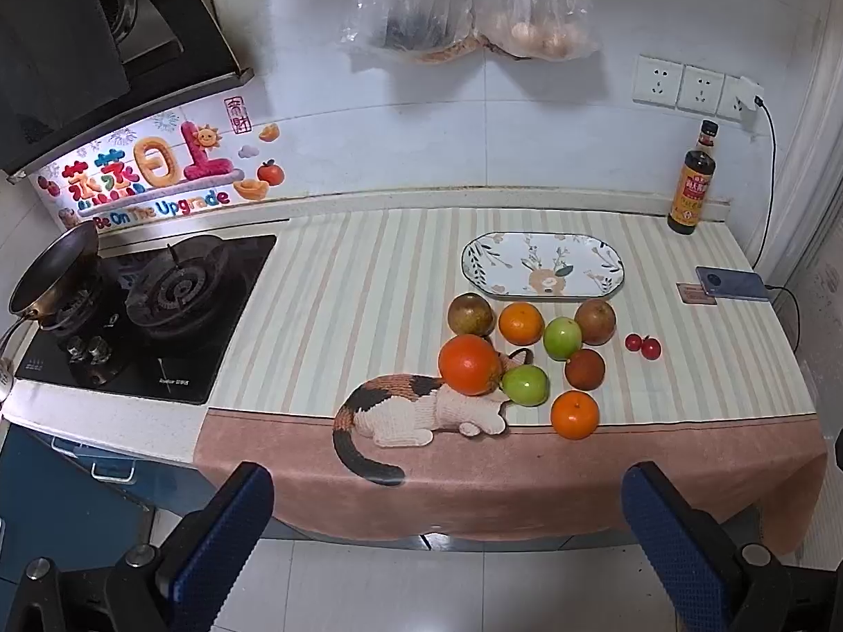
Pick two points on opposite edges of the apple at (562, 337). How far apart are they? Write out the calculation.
True size ≈ 5.9 cm
Edge pixels: (562, 317), (562, 360)
Size in the image = 360 − 317 = 43 px
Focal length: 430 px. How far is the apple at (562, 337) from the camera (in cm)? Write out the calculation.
Depth = focal length × true size / size in the image = 430 × 5.9 / 43 = 59.0 cm
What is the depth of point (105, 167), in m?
0.720
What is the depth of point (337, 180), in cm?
80.1
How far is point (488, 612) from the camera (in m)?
1.009
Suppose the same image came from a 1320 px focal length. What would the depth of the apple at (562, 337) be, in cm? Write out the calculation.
Depth = focal length × true size / size in the image = 1320 × 5.9 / 43 = 181.1 cm
